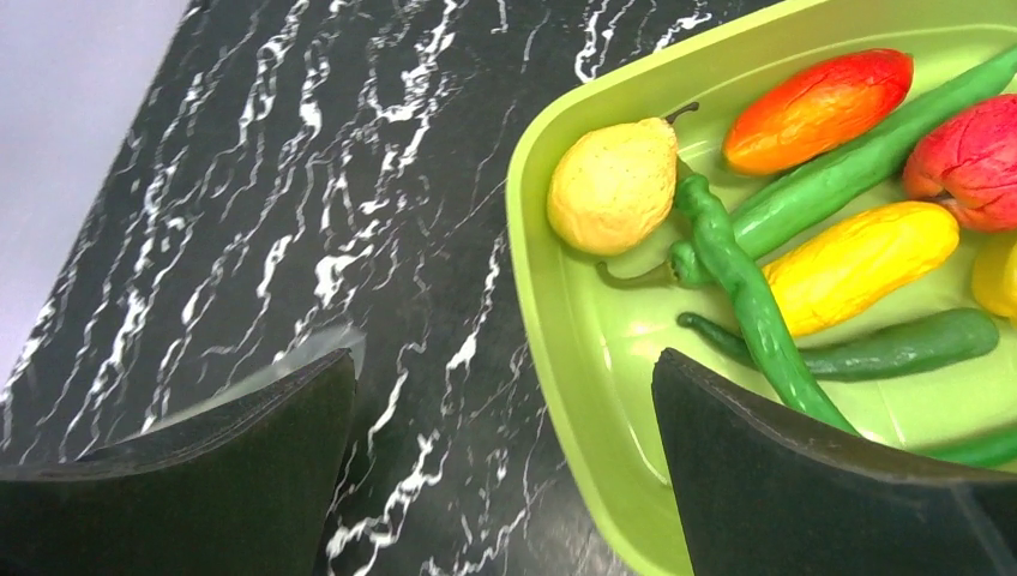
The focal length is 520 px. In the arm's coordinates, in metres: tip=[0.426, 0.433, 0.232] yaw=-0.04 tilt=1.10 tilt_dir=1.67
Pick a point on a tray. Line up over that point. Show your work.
Tray: at (528, 300)
Where the gripper would land: (569, 380)
Error right in the picture ≈ -0.020 m
Error up in the picture ≈ 0.042 m
Picture right, in the arm's axes = (cos(yaw), sin(yaw)) = (cos(-0.04), sin(-0.04)) = (0.999, -0.040)
Picture up, in the arm's axes = (-sin(yaw), cos(yaw)) = (0.040, 0.999)
Move = error right × picture right + error up × picture up = -0.020 × (0.999, -0.040) + 0.042 × (0.040, 0.999) = (-0.018, 0.043) m
New position = tip + move = (0.426, 0.433) + (-0.018, 0.043) = (0.408, 0.476) m
Distance to move = √((-0.018)² + 0.043²) = 0.047 m
Lined up before moving (within 0.02 m)? 0.047 ≥ 0.02, so no
